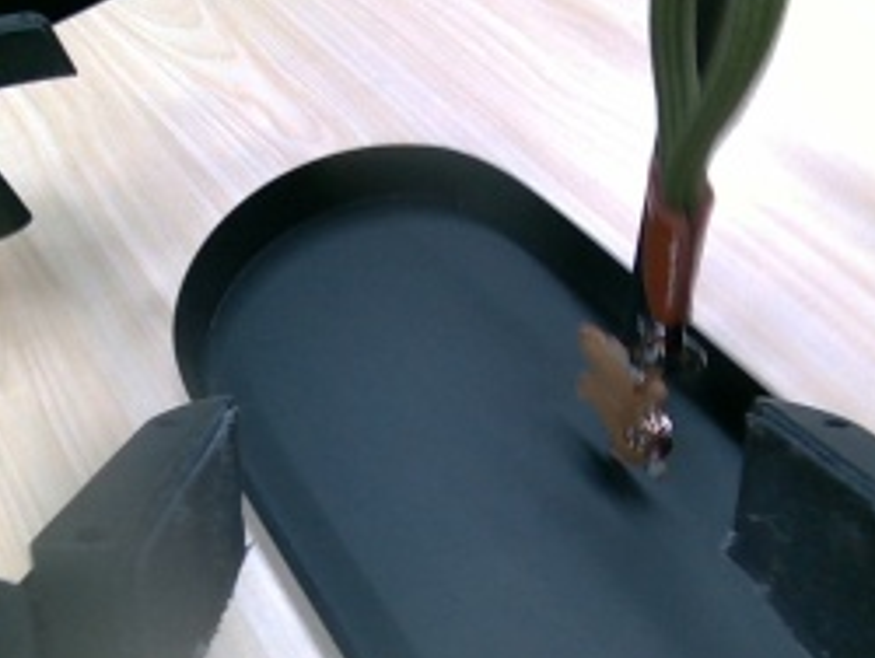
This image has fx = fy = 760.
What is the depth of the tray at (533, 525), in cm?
24.9
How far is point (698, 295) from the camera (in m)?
0.304
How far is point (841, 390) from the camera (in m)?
0.275
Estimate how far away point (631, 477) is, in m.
0.263
